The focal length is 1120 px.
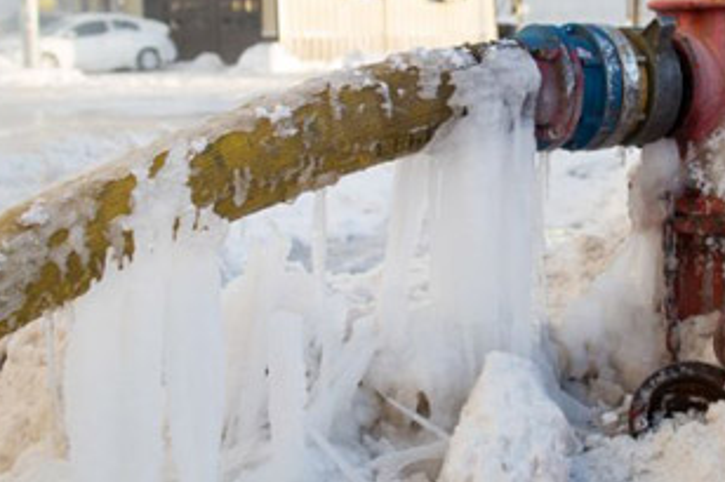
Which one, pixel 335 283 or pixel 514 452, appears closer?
pixel 514 452

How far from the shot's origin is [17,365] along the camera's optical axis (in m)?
3.10

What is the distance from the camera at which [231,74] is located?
21.9m

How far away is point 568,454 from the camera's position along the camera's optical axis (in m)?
2.39

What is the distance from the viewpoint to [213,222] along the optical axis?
2309mm

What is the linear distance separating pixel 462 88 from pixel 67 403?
3.62 ft

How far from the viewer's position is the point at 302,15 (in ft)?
82.6

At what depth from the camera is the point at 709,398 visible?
2575 mm

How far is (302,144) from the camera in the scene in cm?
239

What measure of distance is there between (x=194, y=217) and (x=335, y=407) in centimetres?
64

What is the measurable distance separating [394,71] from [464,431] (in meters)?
0.82

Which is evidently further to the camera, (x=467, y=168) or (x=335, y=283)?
(x=335, y=283)

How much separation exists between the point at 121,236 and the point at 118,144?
6.19 metres

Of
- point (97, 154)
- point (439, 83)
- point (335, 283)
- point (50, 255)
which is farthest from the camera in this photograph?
point (97, 154)

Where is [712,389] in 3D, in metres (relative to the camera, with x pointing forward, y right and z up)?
(2.57, 0.81, -0.34)

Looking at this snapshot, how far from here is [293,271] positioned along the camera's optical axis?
300 cm

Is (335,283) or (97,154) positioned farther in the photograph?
(97,154)

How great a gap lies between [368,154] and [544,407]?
0.67m

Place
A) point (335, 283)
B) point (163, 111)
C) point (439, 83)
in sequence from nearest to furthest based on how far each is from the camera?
1. point (439, 83)
2. point (335, 283)
3. point (163, 111)

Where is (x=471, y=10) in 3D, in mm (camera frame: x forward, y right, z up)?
(28832, 2849, 6005)

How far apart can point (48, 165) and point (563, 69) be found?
5369mm

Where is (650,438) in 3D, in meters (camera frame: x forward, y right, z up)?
(2.51, 0.65, -0.45)

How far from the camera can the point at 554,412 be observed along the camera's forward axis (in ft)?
7.67
